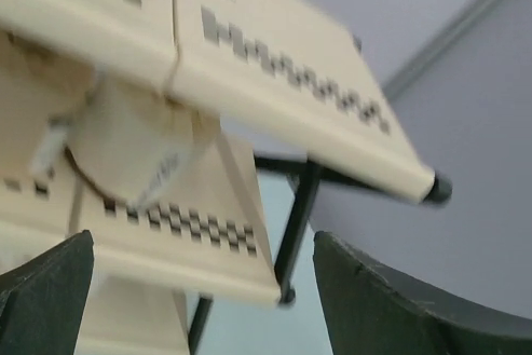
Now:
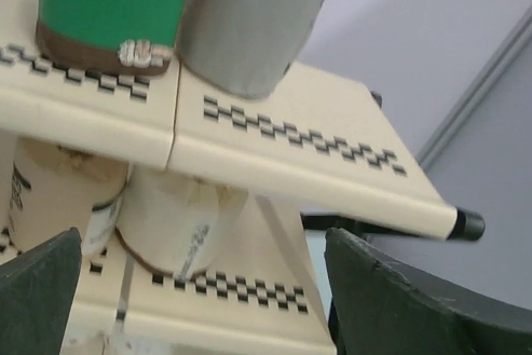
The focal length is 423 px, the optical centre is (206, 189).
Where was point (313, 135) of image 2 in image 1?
[308, 72]
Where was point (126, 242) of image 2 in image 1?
[77, 162]
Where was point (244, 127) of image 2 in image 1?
[244, 54]
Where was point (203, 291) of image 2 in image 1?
[157, 224]
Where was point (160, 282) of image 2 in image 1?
[112, 209]
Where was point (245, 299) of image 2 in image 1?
[198, 236]
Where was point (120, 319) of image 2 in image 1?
hidden
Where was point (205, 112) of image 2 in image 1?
[205, 28]
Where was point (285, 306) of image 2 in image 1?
[236, 246]
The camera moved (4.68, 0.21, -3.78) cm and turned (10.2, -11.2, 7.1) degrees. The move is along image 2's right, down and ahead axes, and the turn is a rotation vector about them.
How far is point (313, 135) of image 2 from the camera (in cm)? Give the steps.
Same point in image 1: (308, 72)
Lens distortion: small
Without the rotation = (308, 72) rotated by (-10.2, 11.2, -7.1) degrees = (384, 128)
Disparity in x = 384 - 313 = 71 px
Pixels from centre = 384 - 206 = 178 px
Depth = (focal length * move right - pixels from centre * move ahead) / disparity = (423 * 4.68 - 178 * (-3.78)) / 71 = (1979.64 - (-672.84)) / 71 = 2652.48 / 71 = 37.4 cm
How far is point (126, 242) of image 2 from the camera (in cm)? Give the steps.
Same point in image 1: (77, 162)
Lens distortion: small
Without the rotation = (77, 162) rotated by (-10.2, 11.2, -7.1) degrees = (165, 248)
Disparity in x = 165 - 126 = 39 px
Pixels from centre = 165 - 206 = -41 px
Depth = (focal length * move right - pixels from centre * move ahead) / disparity = (423 * 4.68 - (-41) * (-3.78)) / 39 = (1979.64 - 154.98) / 39 = 1824.66 / 39 = 46.8 cm
